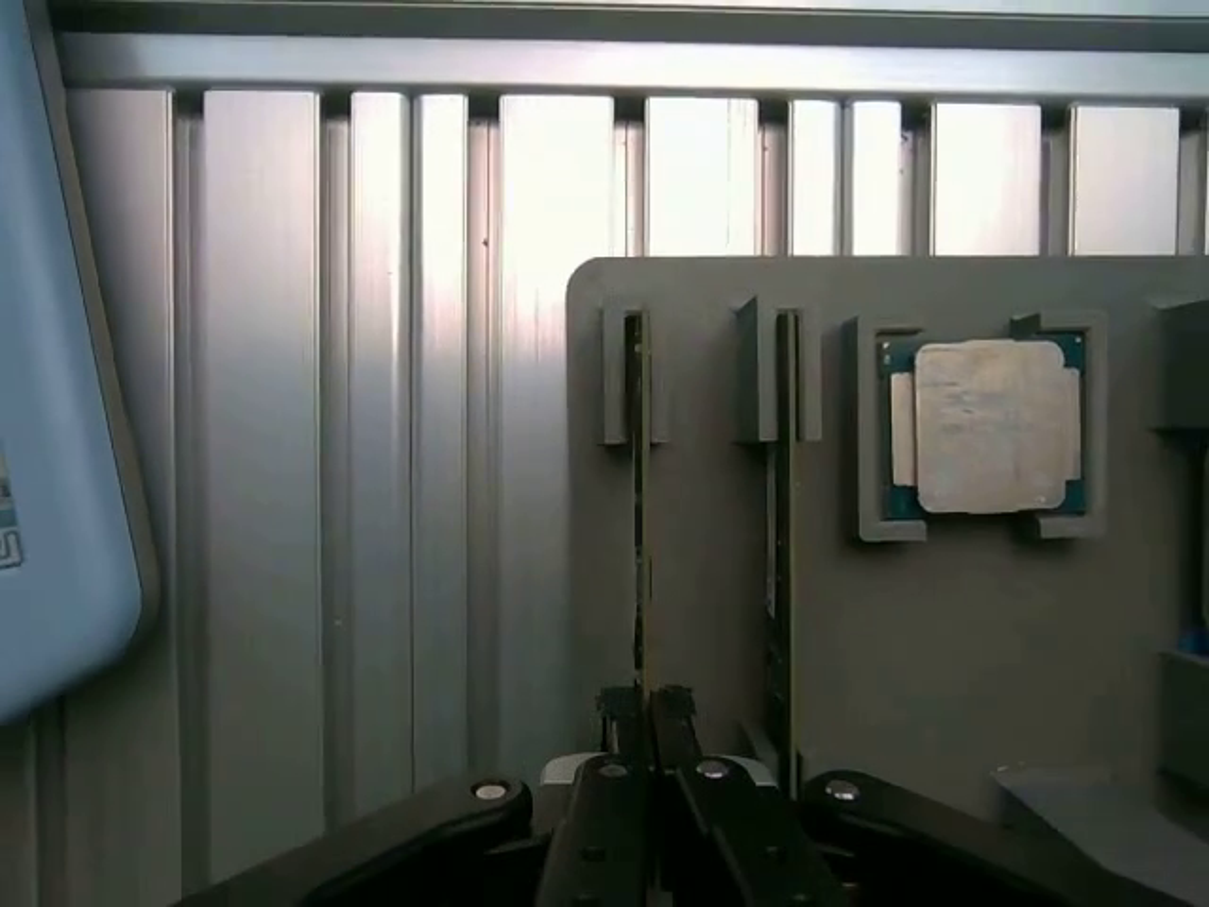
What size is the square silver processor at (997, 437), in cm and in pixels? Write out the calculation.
Physical size ≈ 4.3 cm
Edges: (997, 341), (997, 513)
Size in the image = 513 - 341 = 172 px
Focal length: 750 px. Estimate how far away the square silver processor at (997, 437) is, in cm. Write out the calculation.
Distance from the camera = focal length · physical size / size in the image = 750 · 4.3 / 172 = 18.8 cm
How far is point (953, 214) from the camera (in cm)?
20.6
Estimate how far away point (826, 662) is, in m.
0.200
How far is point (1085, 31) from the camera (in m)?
0.207
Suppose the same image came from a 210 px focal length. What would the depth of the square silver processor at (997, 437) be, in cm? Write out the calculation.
Distance from the camera = focal length · physical size / size in the image = 210 · 4.3 / 172 = 5.2 cm
